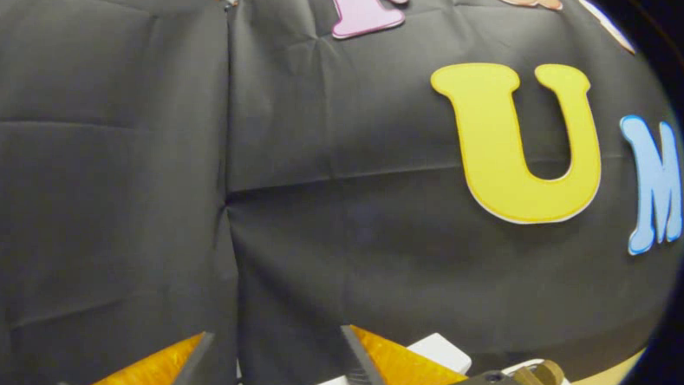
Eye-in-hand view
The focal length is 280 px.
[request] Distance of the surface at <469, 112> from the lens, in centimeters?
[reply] Approximately 44.5 centimeters.
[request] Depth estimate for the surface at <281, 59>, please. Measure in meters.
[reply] 0.668 meters, roughly.
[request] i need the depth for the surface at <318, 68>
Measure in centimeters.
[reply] About 60.6 centimeters.
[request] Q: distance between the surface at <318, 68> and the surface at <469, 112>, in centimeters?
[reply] It's about 36.6 centimeters.
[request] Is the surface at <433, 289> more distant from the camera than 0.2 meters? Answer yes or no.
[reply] yes
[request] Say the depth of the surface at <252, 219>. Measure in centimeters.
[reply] Its depth is about 63.0 centimeters.
